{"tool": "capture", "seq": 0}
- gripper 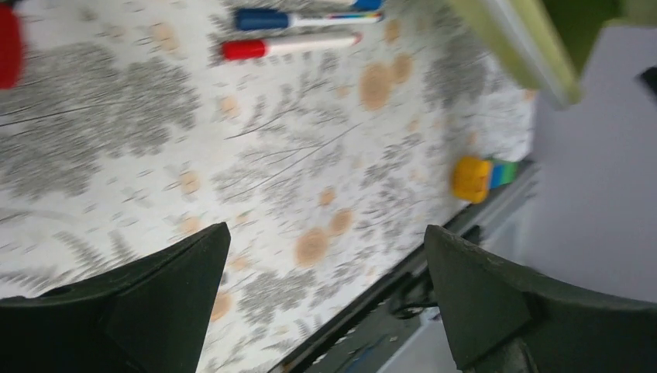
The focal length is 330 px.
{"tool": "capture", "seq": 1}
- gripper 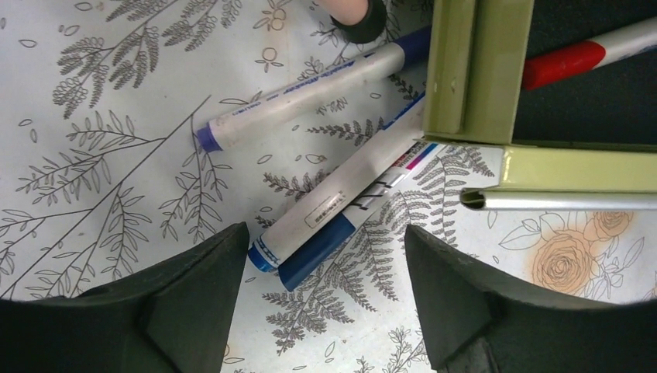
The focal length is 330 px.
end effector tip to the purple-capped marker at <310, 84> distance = 6.4 cm
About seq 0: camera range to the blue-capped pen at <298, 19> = 24.9 cm
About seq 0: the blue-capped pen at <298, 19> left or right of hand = left
